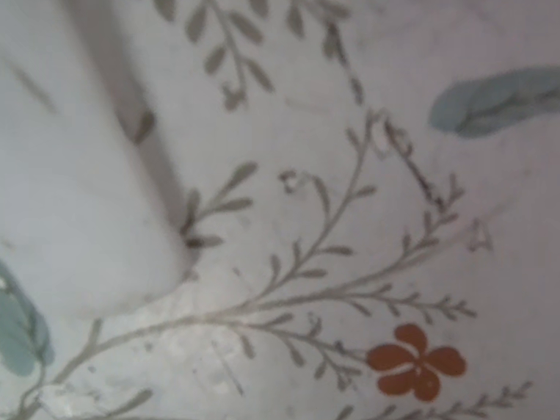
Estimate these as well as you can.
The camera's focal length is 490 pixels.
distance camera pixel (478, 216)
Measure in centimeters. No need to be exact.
The estimated depth of pixel (478, 216) from the camera is 6 centimeters.
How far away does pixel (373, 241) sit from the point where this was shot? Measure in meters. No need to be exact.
The range from the camera to pixel (373, 241) is 0.07 meters.
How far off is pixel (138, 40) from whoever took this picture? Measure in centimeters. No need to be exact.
The camera is separated from pixel (138, 40) by 7 centimeters.
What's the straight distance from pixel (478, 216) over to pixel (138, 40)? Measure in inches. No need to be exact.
The Euclidean distance from pixel (478, 216) to pixel (138, 40) measures 2 inches.
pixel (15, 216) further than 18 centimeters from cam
Nope
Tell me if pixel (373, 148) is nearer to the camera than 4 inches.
Yep
